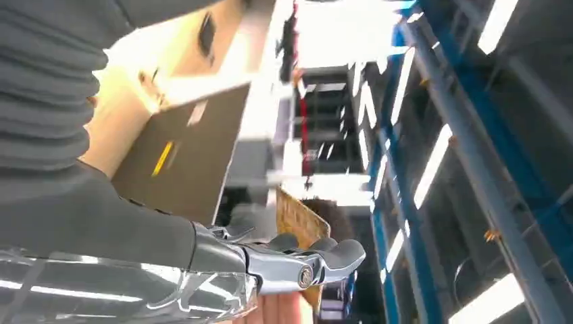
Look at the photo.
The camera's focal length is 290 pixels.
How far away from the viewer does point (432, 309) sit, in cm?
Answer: 394.0 cm
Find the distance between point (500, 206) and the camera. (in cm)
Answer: 247.7 cm
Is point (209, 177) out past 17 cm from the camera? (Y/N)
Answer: Y
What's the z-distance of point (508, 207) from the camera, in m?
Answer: 2.468 m
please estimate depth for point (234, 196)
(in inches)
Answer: 133.2 in
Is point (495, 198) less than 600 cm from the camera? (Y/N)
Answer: Y
